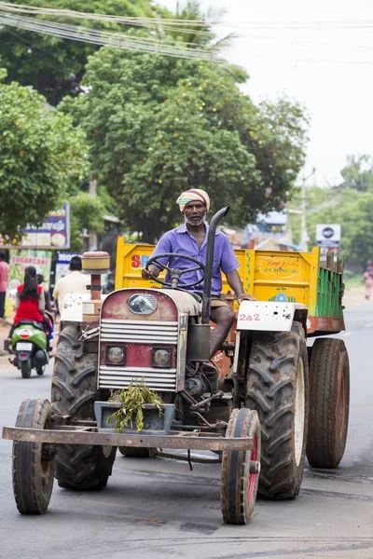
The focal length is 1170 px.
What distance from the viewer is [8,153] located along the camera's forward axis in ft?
76.1

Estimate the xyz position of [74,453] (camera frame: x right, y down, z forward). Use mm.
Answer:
(-790, 1223, 8211)

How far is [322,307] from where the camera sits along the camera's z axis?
10578 mm

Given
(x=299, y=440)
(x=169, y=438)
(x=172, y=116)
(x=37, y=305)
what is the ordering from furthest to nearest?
(x=172, y=116) > (x=37, y=305) > (x=299, y=440) > (x=169, y=438)

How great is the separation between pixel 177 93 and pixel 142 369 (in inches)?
1118

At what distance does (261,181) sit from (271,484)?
1266 inches

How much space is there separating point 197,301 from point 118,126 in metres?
28.1

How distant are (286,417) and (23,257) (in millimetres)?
23497

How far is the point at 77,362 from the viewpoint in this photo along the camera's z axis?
8.19 metres

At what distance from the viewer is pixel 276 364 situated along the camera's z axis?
26.8 ft

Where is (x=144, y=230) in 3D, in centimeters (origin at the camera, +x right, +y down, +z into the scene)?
(-142, -164, 3919)

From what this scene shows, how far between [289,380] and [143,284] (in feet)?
9.71

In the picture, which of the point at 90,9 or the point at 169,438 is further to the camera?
the point at 90,9

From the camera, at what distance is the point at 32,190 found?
2355 cm

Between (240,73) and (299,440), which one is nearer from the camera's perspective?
(299,440)

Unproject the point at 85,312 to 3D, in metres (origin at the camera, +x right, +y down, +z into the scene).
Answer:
(-0.73, 0.24, 8.38)

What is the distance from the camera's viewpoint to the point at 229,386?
356 inches

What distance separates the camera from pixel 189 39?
39375mm

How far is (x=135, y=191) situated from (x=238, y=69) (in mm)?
11014

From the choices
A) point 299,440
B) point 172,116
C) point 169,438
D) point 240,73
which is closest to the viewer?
point 169,438

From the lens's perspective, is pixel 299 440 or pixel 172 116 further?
pixel 172 116

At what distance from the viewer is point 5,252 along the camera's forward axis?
91.2 ft

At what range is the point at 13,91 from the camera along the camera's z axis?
2375cm
